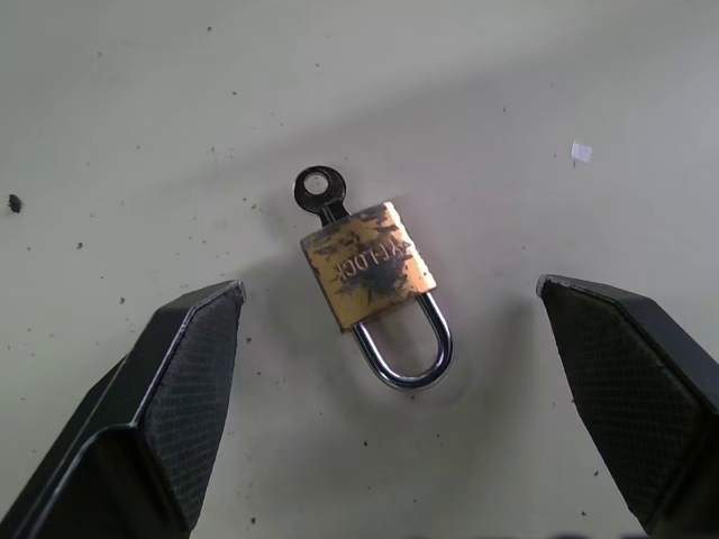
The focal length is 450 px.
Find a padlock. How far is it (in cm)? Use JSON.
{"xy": [367, 266], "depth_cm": 10.0}
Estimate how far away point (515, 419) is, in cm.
9.9
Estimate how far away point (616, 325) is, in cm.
7.3
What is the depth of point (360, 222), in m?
0.10
